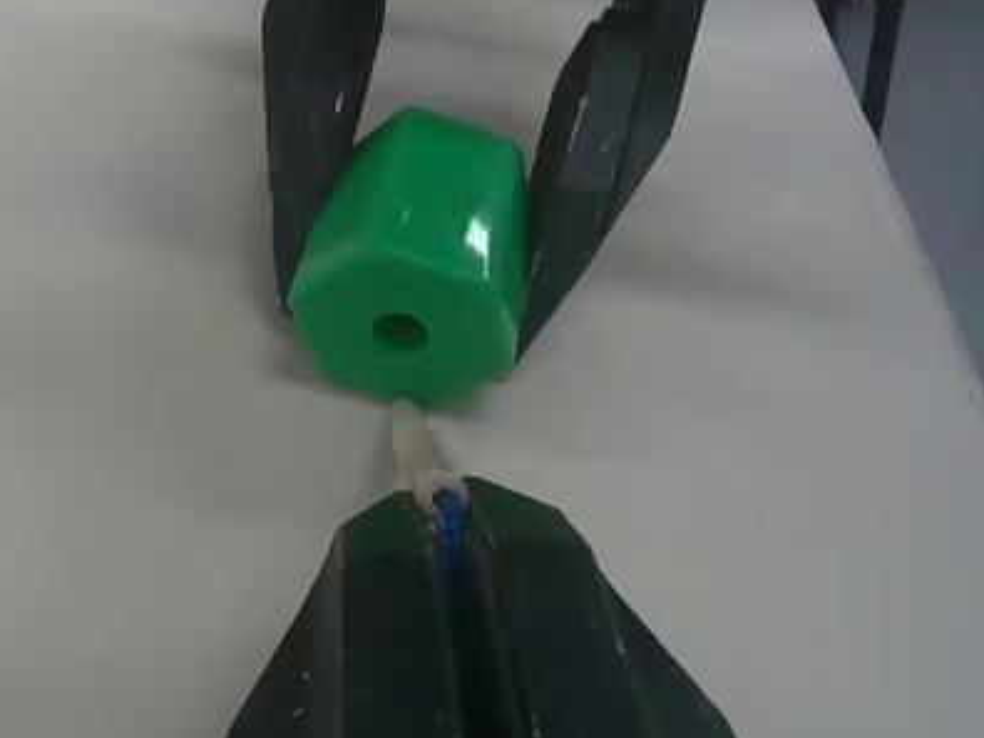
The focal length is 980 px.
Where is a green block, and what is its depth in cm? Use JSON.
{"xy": [406, 299], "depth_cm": 12.4}
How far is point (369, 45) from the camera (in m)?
0.146
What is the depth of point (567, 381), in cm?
15.0
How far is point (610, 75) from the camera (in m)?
0.134
